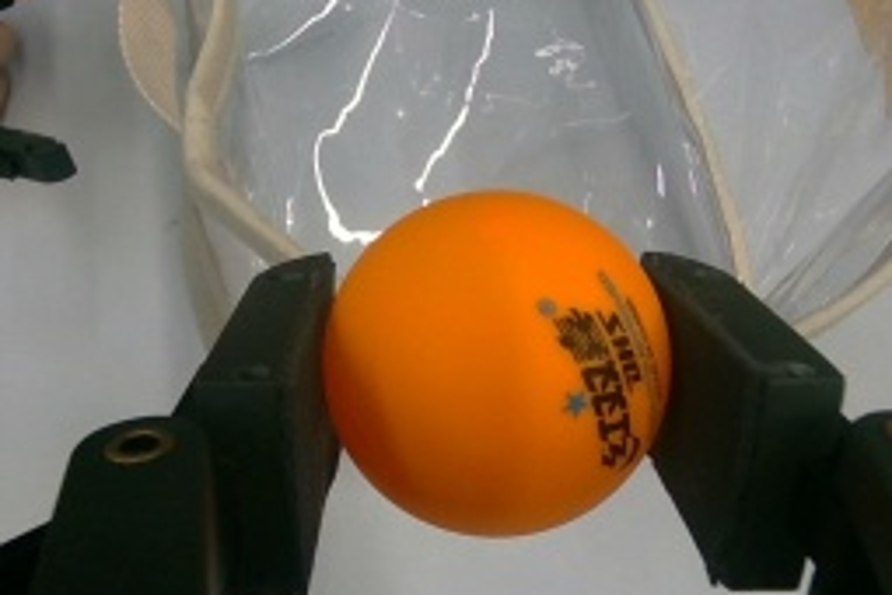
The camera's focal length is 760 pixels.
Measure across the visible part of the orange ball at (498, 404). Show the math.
Real span ~ 4.3 cm
Edge pixels: (498, 194), (498, 537)
Span in the image = 537 - 194 = 343 px
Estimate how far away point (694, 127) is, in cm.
36.5
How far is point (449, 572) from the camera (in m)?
0.318
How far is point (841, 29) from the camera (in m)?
0.386
